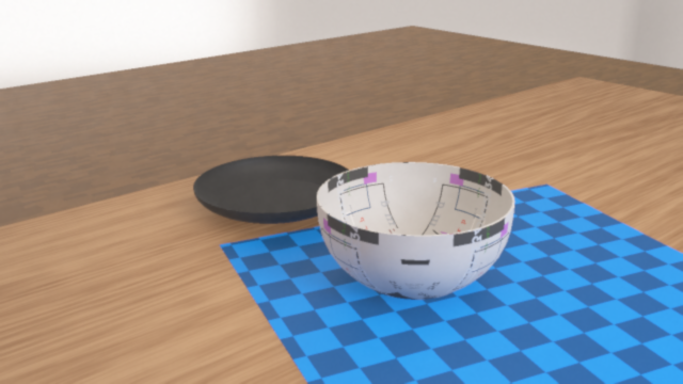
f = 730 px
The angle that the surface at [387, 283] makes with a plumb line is 32°.
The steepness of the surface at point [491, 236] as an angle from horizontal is 87°.
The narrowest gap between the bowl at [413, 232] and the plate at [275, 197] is 6.5 centimetres.
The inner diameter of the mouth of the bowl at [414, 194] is 19.6 centimetres.
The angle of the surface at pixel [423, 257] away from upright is 6°.
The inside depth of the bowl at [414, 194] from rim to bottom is 8.4 centimetres.
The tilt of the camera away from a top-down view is 68°.
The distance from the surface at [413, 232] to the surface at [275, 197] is 22.3 centimetres.
